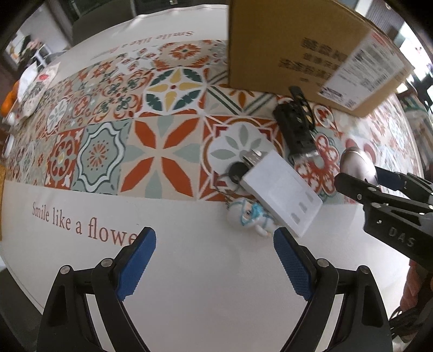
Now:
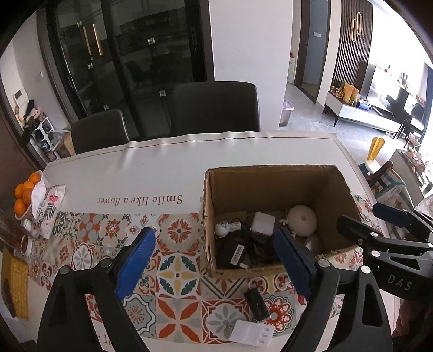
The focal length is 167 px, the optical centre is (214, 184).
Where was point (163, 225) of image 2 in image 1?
[165, 49]
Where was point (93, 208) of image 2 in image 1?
[85, 65]
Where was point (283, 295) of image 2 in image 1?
[327, 133]
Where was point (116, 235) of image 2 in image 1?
[104, 72]
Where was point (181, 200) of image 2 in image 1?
[192, 33]
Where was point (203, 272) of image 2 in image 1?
[212, 81]
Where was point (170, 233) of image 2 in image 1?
[173, 53]
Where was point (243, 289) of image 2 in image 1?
[270, 108]
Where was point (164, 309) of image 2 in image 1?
[141, 134]
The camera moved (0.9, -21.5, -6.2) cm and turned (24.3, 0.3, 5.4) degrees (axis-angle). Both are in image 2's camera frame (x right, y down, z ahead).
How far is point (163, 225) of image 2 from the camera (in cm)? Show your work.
Same point in image 1: (165, 49)
Lens distortion: too large to triangulate
Estimated depth ≈ 35.8 cm
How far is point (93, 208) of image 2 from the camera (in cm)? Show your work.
Same point in image 1: (85, 65)
Lens distortion: too large to triangulate
Estimated depth ≈ 39.1 cm
